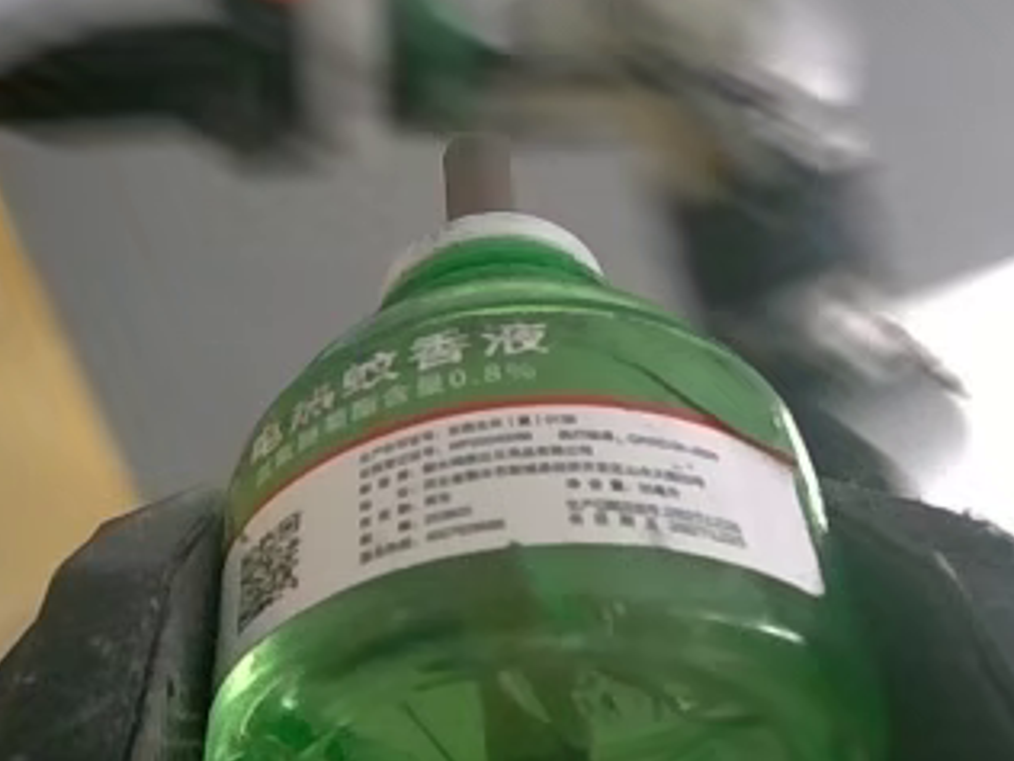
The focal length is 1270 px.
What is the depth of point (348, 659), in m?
0.070
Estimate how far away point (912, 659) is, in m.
0.073
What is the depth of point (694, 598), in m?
0.067
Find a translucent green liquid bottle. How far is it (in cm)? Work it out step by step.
Pixel: (547, 701)
Opposite edges: (226, 581), (839, 581)
Apparent span = 839 - 226 = 613 px
Physical span ≈ 3.7 cm
Distance from the camera = focal length · physical span / apparent span = 1270 · 3.7 / 613 = 7.7 cm
